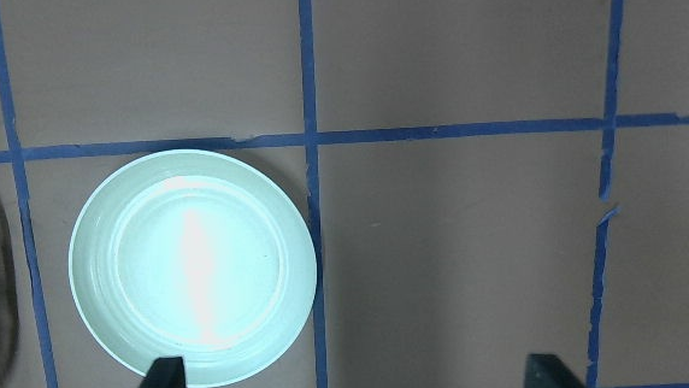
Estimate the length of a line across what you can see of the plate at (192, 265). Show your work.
Actual size ≈ 19.9 cm
Edges: (71, 237), (313, 296)
Size in pixels = √((313 − 71)² + (296 − 237)²) = 249 px
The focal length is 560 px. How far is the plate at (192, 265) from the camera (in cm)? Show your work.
Distance = focal length × actual size ÷ size in pixels = 560 × 19.9 ÷ 249 = 44.8 cm
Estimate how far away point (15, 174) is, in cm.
45.8
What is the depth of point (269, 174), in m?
0.459
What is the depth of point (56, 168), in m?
0.457
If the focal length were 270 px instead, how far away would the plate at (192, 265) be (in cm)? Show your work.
Distance = focal length × actual size ÷ size in pixels = 270 × 19.9 ÷ 249 = 21.6 cm
